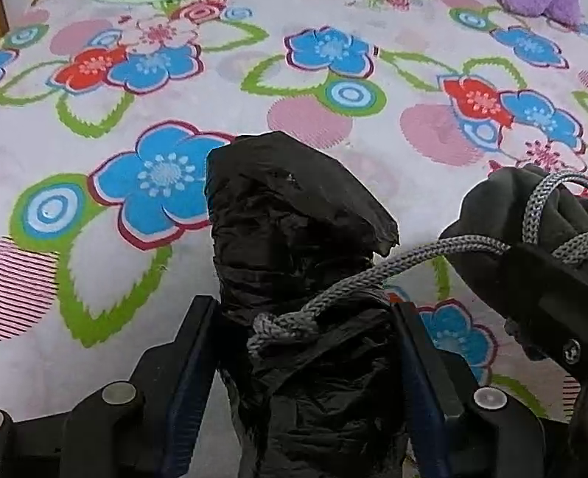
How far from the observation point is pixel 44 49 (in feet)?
1.071

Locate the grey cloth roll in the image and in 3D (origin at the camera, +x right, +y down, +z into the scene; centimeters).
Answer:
[539,219], at (6.4, -0.4, 10.7)

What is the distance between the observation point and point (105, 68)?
0.305m

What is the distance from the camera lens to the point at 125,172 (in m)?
0.239

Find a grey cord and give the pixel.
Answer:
(401, 262)

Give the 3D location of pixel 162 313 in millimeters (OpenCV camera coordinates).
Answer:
(-56, 32, 188)

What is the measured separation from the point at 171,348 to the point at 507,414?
6.9cm

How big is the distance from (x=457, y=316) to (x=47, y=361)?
0.180m

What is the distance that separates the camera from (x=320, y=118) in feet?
0.911

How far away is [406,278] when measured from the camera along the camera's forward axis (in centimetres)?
20.5

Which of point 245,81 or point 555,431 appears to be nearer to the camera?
point 555,431

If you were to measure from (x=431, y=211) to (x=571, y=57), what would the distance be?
1.020ft

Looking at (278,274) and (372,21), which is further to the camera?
(372,21)

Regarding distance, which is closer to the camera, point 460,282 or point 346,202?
point 346,202

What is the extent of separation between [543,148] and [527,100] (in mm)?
62

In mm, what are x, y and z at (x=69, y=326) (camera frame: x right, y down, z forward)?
(-97, 40, 179)

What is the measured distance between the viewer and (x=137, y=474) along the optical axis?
0.065 meters

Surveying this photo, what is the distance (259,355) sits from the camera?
3.86 inches

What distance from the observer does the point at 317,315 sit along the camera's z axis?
0.100 meters
